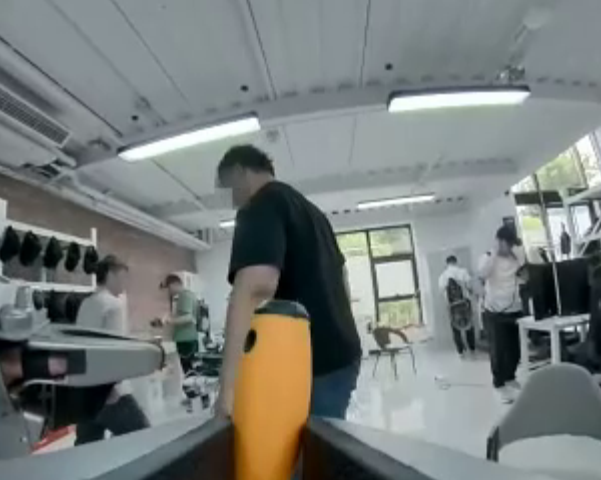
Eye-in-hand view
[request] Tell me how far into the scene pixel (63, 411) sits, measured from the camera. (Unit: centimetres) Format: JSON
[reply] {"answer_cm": 18.7}
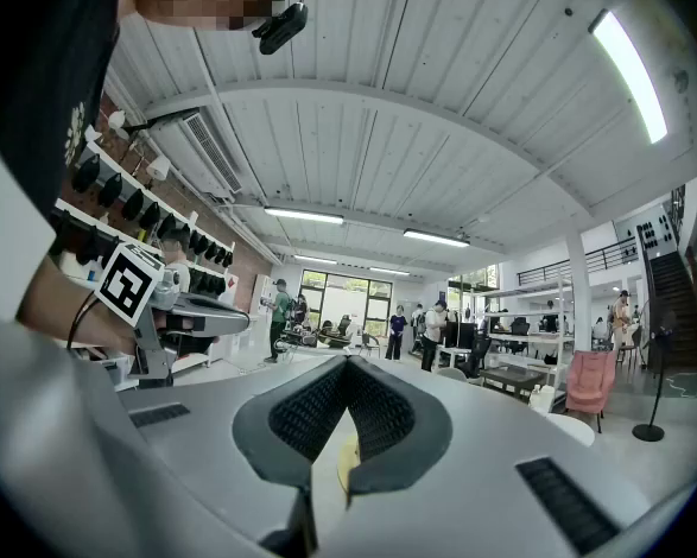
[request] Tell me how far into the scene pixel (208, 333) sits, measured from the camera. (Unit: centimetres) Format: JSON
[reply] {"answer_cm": 19.2}
